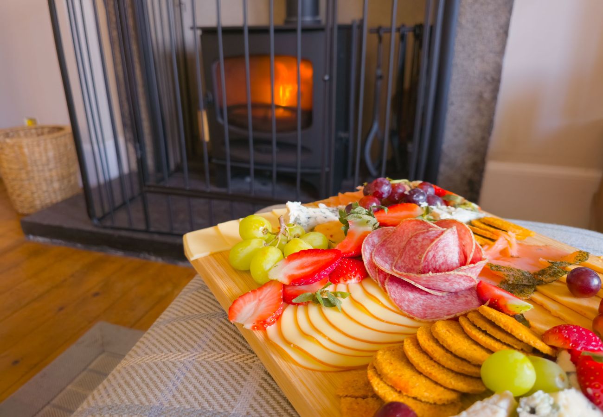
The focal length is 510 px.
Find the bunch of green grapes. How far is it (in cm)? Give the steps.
Pixel: (269, 246)
Edge pixels: (228, 255), (323, 235)
Apparent size = √((323 - 228)² + (255 - 235)²) = 97 px
Physical size ≈ 8.3 cm
Depth = focal length · physical size / apparent size = 510 · 8.3 / 97 = 43.6 cm
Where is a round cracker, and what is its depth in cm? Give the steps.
Pixel: (439, 370)
Edge pixels: (404, 348), (478, 393)
Apparent size = √((478 - 404)² + (393 - 348)²) = 87 px
Physical size ≈ 5.1 cm
Depth = focal length · physical size / apparent size = 510 · 5.1 / 87 = 29.9 cm
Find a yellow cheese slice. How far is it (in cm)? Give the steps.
Pixel: (313, 344)
Edge pixels: (279, 319), (357, 366)
Apparent size = √((357 - 279)² + (366 - 319)²) = 91 px
Physical size ≈ 6.2 cm
Depth = focal length · physical size / apparent size = 510 · 6.2 / 91 = 34.7 cm
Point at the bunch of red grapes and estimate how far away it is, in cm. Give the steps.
Pixel: (397, 194)
Edge pixels: (363, 193), (443, 200)
Apparent size = √((443 - 363)² + (200 - 193)²) = 80 px
Physical size ≈ 8.3 cm
Depth = focal length · physical size / apparent size = 510 · 8.3 / 80 = 52.9 cm
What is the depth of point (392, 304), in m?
0.381
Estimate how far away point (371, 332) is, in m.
0.356
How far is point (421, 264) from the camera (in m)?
0.389
